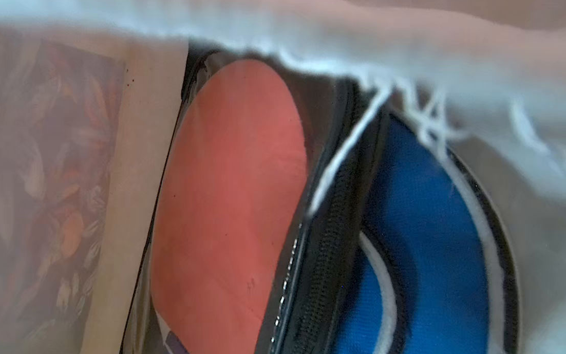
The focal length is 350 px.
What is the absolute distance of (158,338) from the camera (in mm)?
173

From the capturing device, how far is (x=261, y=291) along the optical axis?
0.127 meters

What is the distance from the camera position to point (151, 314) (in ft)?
0.596

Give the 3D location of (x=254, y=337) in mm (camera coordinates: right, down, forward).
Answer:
(-11, 56, 127)

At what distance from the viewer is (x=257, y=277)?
12.9 cm

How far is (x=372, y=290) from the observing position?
135 millimetres

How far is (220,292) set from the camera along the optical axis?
0.141 meters

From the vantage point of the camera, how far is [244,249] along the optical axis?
135mm

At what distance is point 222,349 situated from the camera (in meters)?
0.137

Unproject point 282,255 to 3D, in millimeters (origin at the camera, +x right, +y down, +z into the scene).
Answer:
(-1, 26, 122)

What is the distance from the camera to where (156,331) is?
17.5cm

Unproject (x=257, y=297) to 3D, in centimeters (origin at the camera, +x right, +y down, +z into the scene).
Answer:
(-1.0, 4.2, 12.8)
